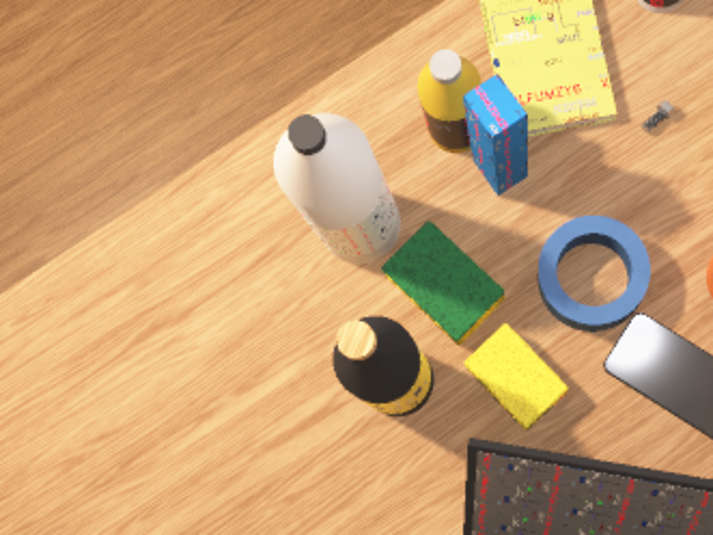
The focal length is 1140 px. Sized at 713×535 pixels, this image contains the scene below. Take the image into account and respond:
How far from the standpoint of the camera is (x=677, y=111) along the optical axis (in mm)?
1209

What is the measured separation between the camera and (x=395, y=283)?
1.186 meters

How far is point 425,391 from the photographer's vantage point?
1.133 metres

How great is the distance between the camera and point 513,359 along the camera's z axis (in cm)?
114.2

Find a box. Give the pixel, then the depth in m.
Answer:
[498, 134], 1.030 m

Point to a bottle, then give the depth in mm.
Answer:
[337,186], 985 mm

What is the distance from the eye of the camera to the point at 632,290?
112.9 cm

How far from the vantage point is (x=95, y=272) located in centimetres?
127.0
